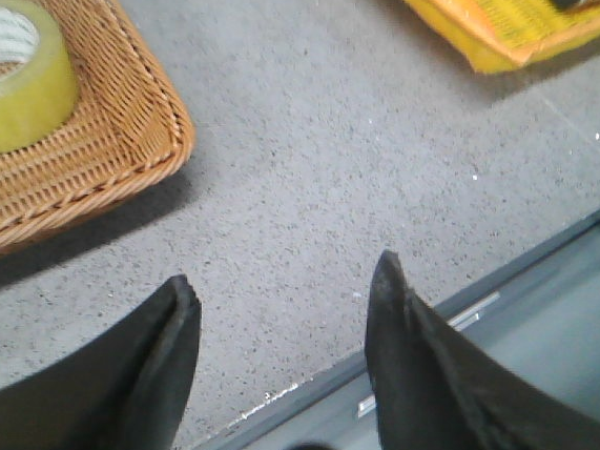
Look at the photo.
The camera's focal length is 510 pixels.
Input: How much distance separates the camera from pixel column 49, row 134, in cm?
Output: Roughly 37.3cm
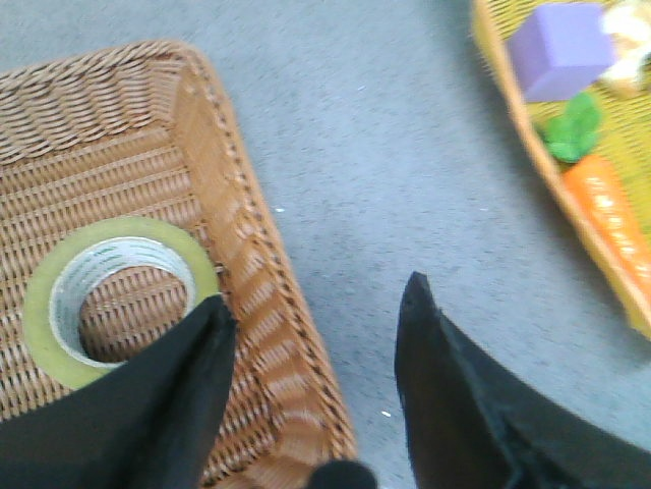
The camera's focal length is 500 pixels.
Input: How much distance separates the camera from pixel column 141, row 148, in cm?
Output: Roughly 39.9cm
